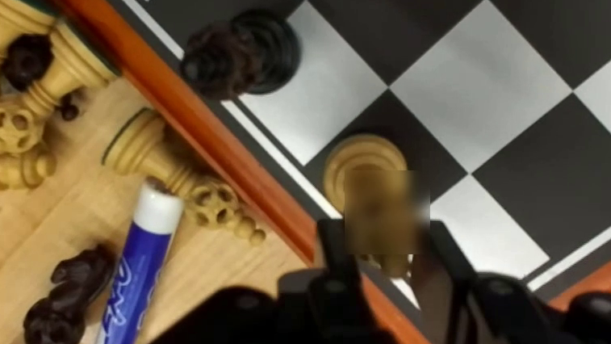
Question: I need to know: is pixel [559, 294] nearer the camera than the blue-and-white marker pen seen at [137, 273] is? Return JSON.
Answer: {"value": true}

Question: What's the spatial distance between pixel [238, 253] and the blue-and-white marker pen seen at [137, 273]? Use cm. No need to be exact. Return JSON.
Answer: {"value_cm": 4}

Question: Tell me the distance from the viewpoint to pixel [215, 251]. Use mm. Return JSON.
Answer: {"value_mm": 247}

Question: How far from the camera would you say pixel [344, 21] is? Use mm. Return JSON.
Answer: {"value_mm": 196}

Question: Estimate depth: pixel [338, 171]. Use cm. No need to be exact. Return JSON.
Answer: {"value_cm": 19}

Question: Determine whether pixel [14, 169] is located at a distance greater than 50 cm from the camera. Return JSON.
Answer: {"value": false}

